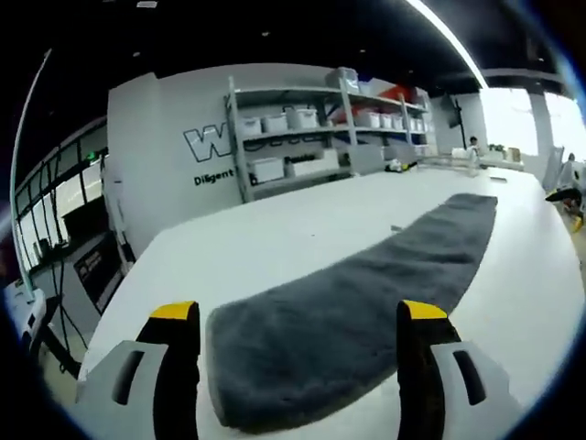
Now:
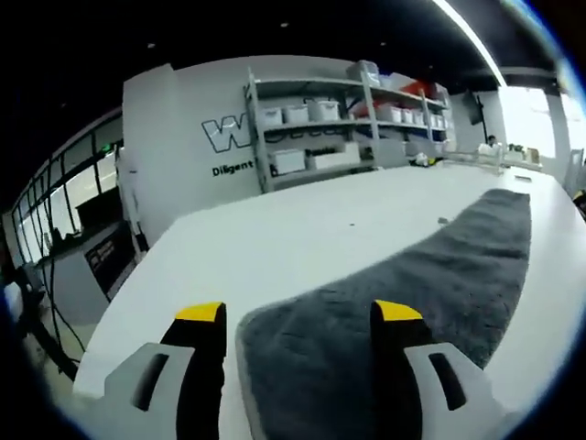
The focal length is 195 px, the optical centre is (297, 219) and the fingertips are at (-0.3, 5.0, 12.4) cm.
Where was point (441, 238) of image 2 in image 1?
[386, 246]
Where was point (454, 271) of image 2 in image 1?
[388, 276]
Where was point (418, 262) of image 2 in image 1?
[357, 268]
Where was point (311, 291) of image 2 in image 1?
[263, 292]
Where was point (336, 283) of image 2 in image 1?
[283, 286]
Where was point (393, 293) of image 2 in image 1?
[327, 295]
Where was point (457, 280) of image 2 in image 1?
[388, 285]
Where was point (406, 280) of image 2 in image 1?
[340, 285]
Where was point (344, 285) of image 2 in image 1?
[289, 288]
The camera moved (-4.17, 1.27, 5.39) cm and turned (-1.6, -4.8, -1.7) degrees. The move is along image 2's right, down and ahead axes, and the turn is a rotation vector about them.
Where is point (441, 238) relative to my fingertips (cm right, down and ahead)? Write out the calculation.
In image 1: (386, 246)
Lens distortion: too large to triangulate
Estimated depth ≈ 22.5 cm
Right of the camera ≈ 21.0 cm
Down from the camera ≈ 2.8 cm
From the fingertips = (right, down, depth) - fingertips = (21.0, 2.8, 22.5) - (-0.3, 5.0, 12.4) = (21.3, -2.2, 10.1) cm
Would closing now pinch that exact spot? no
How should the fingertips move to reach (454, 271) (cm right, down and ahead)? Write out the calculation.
In image 1: (388, 276)
Lens distortion: too large to triangulate
Estimated depth ≈ 15.6 cm
Right of the camera ≈ 17.3 cm
Down from the camera ≈ 5.8 cm
From the fingertips = (right, down, depth) - fingertips = (17.3, 5.8, 15.6) - (-0.3, 5.0, 12.4) = (17.6, 0.8, 3.2) cm
Would closing now pinch that exact spot? no
